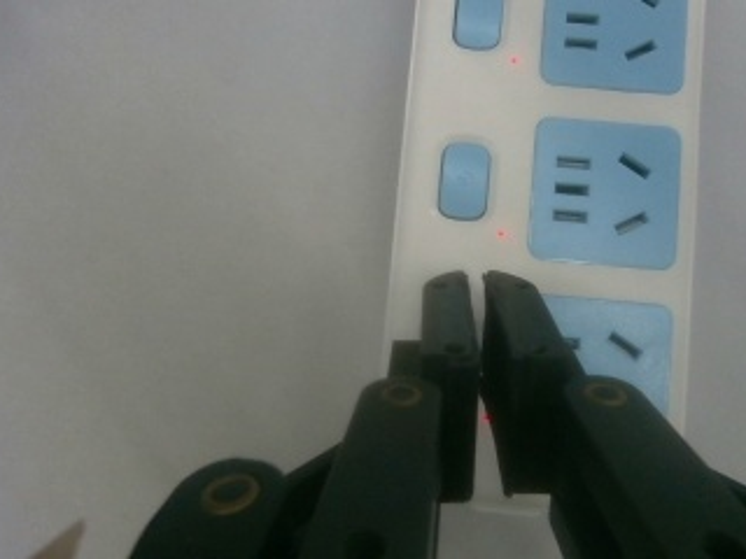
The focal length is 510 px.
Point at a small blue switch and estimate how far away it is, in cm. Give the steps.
Position in the image: (462, 180)
Endpoints: (461, 220), (467, 143)
Span in pixels = sqrt((467 - 461)^2 + (220 - 143)^2) = 77 px
Actual span: about 1.9 cm
Distance = focal length * actual span / span in pixels = 510 * 1.9 / 77 = 12.6 cm
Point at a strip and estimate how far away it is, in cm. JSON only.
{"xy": [544, 175], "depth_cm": 12.0}
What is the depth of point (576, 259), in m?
0.118
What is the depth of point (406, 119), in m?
0.123
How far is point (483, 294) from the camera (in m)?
0.111
